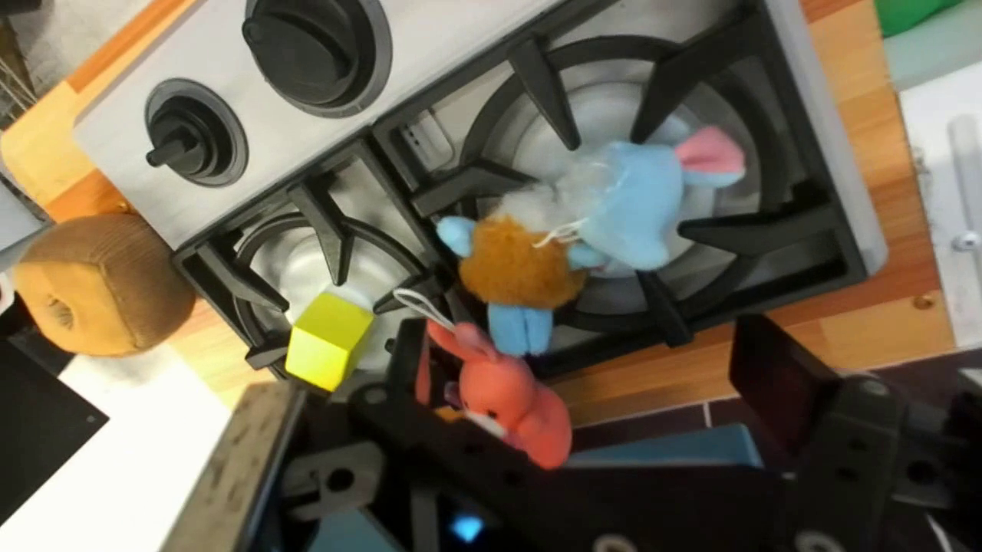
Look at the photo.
Prompt: How about the brown cube-like plush, does it exceed 0.058 m across? True or false?
Response: true

Prompt: What's the z-distance of the coral bunny toy from the camera?
Response: Roughly 0.229 m from the viewpoint.

